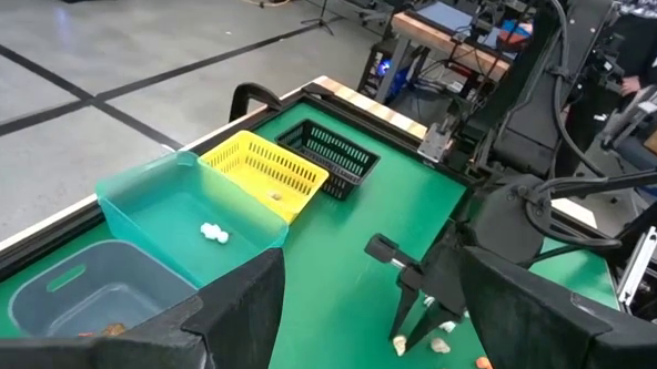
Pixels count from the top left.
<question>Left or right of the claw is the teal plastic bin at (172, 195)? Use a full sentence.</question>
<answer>The teal plastic bin at (172, 195) is positioned to the gripper's left.</answer>
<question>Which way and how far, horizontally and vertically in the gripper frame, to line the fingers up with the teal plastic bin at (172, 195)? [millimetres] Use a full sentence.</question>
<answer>The in-plane displacement from the gripper axis to the teal plastic bin at (172, 195) amounts to 239 mm left and 102 mm down.</answer>
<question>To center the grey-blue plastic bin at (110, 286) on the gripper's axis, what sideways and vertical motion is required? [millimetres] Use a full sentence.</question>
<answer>In the end effector's frame, pointing the fingers straight at the grey-blue plastic bin at (110, 286) calls for a shift of 245 mm left and 150 mm down.</answer>
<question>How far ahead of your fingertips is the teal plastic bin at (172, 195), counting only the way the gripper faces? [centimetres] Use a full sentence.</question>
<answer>The approach depth from the fingertips to the teal plastic bin at (172, 195) is about 36.5 cm.</answer>
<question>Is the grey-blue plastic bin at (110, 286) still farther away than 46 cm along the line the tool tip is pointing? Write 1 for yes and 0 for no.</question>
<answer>0</answer>
